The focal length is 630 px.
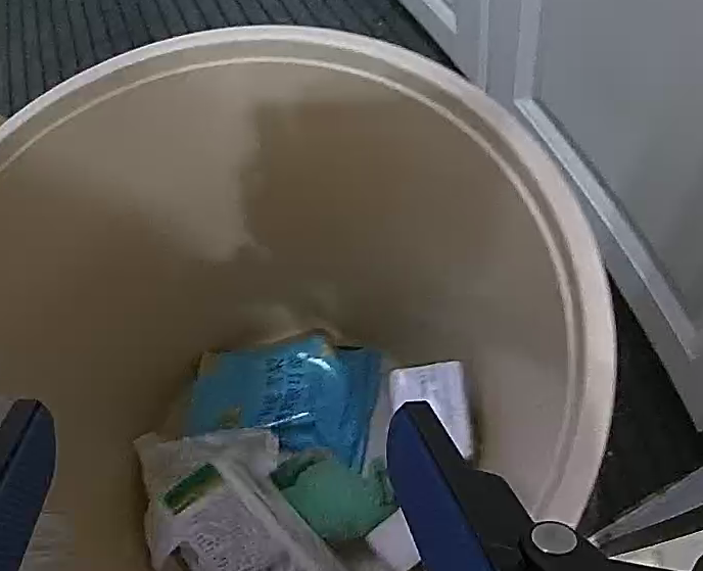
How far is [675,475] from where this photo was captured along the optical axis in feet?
1.789

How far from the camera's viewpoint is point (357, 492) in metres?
0.355

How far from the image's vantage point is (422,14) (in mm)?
787

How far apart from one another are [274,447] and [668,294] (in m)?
0.391

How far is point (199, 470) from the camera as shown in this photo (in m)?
0.338

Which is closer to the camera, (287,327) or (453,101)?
(453,101)

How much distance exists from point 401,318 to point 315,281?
0.183ft

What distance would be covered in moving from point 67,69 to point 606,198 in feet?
2.830

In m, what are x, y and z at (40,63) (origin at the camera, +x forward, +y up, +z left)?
(0.968, 0.396, 0.537)

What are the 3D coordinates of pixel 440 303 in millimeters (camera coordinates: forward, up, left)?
(326, -10, -47)

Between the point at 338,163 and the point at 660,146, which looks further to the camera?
the point at 660,146

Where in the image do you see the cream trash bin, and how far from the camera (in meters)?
(563,244), 0.196 meters

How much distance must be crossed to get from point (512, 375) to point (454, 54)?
59.4 cm

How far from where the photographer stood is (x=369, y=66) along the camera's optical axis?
0.792ft

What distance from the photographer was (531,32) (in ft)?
1.863

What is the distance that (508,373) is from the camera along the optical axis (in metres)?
0.280

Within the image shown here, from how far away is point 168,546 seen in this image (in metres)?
0.345

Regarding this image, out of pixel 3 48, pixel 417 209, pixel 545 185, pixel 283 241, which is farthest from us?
pixel 3 48
